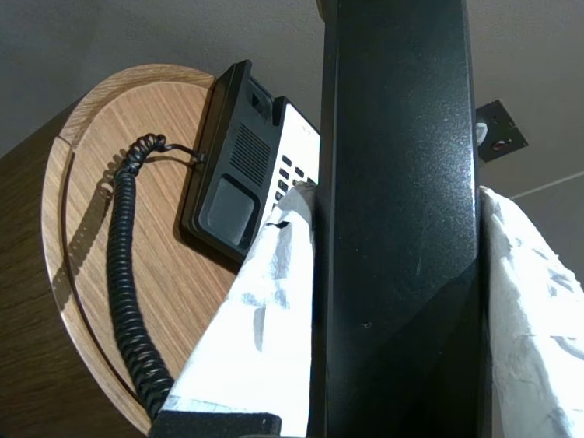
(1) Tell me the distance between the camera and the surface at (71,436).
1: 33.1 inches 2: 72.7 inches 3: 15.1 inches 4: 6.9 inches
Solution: 3
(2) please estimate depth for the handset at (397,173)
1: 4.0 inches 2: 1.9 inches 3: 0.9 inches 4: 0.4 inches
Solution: 1
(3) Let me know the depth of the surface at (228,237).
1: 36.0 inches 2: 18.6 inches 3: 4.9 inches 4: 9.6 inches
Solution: 2
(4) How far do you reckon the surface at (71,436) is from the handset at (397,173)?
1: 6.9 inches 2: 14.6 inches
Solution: 2
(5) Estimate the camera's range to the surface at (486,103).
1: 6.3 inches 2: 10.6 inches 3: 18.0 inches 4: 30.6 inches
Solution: 4
